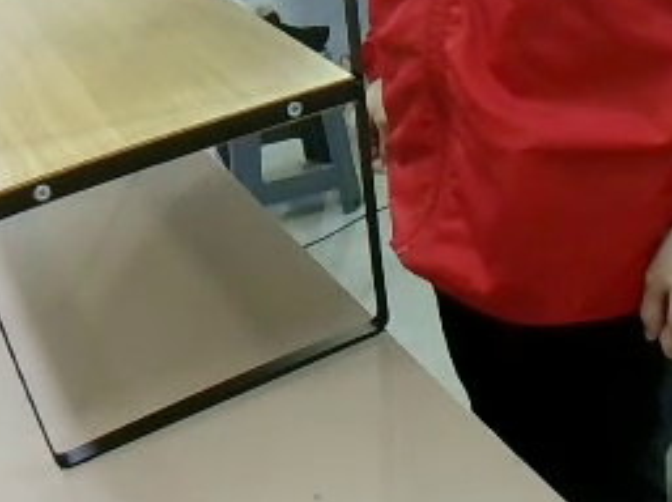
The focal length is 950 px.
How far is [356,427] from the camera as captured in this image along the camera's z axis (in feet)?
1.63

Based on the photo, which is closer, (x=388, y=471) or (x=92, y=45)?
(x=388, y=471)

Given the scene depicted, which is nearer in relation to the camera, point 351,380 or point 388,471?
point 388,471

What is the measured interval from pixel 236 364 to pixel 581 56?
0.896 feet

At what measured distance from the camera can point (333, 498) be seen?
456mm

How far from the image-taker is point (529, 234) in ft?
1.97

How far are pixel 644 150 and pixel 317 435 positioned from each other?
0.25 meters

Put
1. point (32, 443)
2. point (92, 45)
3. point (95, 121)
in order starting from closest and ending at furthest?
1. point (95, 121)
2. point (32, 443)
3. point (92, 45)

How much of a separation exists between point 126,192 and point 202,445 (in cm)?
30.6

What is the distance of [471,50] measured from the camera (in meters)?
0.58

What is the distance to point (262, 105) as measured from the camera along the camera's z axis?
45.8 cm

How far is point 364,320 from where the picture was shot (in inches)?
22.60

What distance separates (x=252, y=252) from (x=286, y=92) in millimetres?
210

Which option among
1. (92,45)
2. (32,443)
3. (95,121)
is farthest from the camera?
(92,45)

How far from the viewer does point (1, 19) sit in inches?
24.95

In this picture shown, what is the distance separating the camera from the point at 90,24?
0.59 metres

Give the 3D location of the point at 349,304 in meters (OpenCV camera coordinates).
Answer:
(0.008, 0.033, 0.590)

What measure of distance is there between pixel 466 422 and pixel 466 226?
0.19m

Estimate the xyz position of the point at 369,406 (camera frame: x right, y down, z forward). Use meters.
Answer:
(0.018, 0.085, 0.511)

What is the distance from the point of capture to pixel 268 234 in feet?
2.21

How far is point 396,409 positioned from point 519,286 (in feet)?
0.55

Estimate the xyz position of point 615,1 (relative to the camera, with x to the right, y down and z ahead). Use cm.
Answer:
(15.7, -14.4, 50.7)
